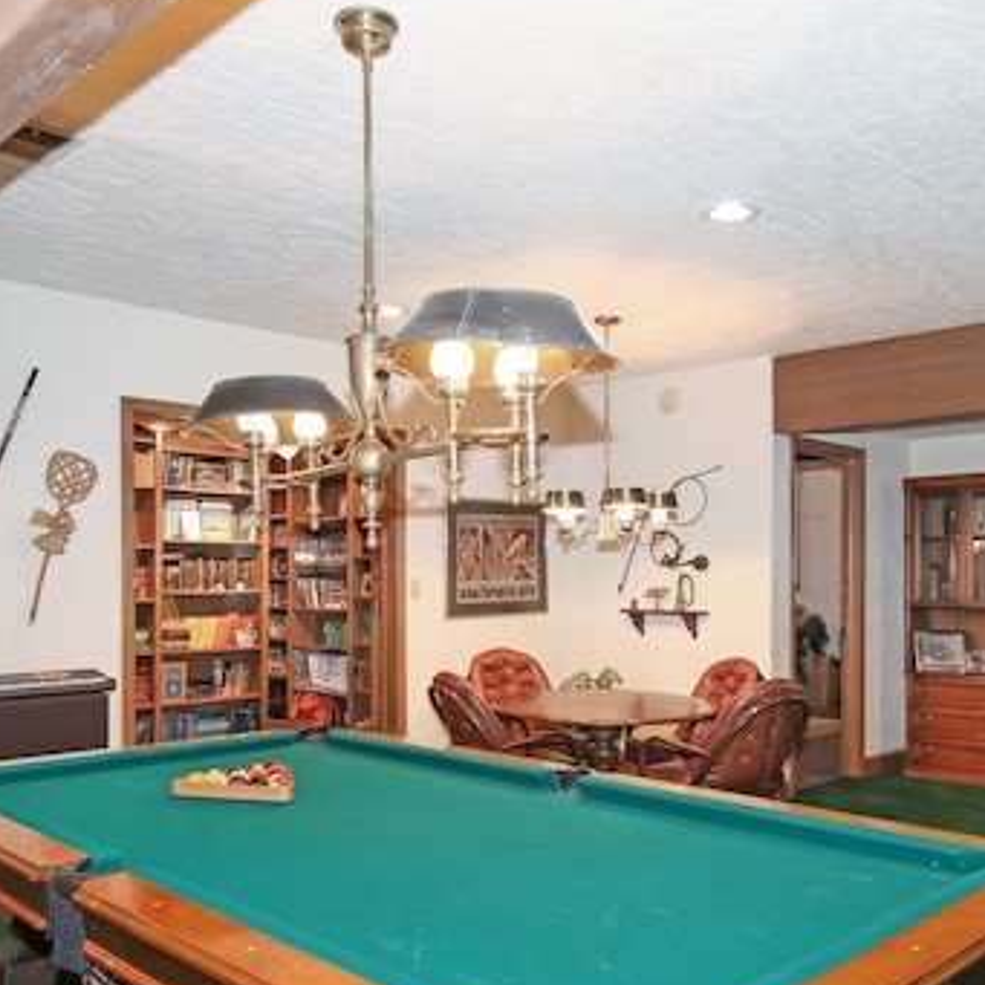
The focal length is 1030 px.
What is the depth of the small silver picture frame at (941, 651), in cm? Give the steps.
Edges: (911, 652), (970, 652)
Real size ~ 40.1 cm
Size in pixels = 970 - 911 = 59 px
Distance = focal length * real size / size in pixels = 1030 * 40.1 / 59 = 700.1 cm
